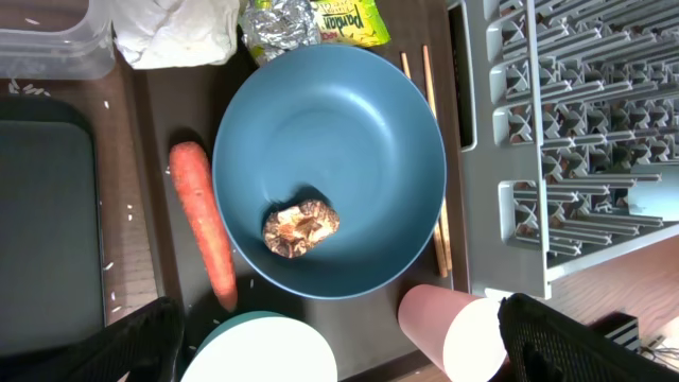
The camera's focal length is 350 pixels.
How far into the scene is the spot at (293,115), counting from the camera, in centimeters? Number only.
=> 29.8
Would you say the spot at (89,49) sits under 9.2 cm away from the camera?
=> No.
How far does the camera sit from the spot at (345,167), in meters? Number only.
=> 0.323
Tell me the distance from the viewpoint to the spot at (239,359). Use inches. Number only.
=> 9.6
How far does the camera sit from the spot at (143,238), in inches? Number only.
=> 10.2
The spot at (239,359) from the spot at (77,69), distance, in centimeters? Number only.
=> 22.3
